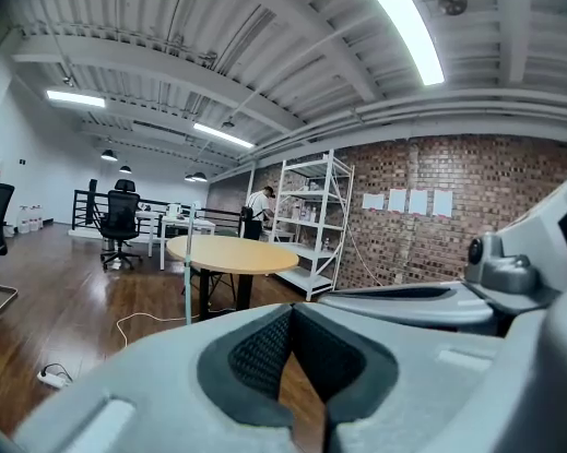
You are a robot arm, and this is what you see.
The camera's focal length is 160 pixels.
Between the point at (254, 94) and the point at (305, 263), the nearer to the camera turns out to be the point at (254, 94).
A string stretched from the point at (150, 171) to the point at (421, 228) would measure 6.86 m.
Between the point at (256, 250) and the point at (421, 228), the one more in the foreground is the point at (256, 250).
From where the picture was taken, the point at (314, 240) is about 2.82 m away.
